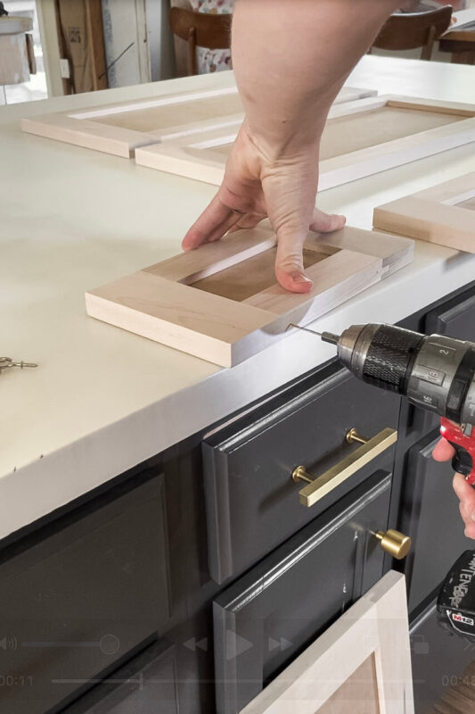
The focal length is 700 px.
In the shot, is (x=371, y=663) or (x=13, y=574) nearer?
(x=13, y=574)

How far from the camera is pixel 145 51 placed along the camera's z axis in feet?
12.1

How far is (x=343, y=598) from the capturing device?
2.50 feet

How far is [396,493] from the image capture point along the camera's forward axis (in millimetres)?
817

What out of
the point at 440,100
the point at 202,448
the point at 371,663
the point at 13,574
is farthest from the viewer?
the point at 440,100

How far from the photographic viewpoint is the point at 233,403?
524 millimetres

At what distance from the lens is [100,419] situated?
0.44 m

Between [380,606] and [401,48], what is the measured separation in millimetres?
2463

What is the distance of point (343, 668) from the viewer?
74 centimetres

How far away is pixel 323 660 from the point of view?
2.34ft

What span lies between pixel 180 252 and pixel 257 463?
0.23m

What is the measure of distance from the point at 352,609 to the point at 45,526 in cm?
43

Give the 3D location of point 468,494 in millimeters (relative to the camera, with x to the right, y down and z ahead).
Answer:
(226, 135, 684)

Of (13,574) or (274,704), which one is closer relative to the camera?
(13,574)

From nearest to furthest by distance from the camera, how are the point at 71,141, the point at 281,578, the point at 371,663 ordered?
1. the point at 281,578
2. the point at 371,663
3. the point at 71,141

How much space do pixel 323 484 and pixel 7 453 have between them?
0.98 feet

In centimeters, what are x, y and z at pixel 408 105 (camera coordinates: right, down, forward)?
(30, -43, 121)

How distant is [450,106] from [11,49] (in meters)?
1.16

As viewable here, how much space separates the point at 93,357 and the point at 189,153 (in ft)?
1.62

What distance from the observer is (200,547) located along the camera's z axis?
585 mm

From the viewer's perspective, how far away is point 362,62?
1740 mm

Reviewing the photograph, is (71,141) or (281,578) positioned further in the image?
(71,141)

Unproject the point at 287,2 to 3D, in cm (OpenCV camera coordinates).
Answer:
(4, -25, 50)
